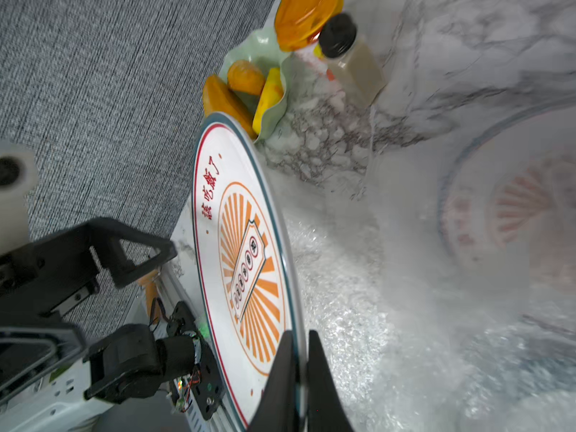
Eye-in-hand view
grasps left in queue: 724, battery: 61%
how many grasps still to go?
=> There are 724 grasps left in the queue.
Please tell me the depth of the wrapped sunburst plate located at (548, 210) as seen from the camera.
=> ~20 cm
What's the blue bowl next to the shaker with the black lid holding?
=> The bowl there is pale green, not blue, and it holds yellow-orange items that look like fruit.
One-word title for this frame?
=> Tableware
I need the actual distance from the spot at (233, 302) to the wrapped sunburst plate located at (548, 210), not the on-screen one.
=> ~28 cm
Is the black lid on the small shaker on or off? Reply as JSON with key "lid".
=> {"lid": "on"}
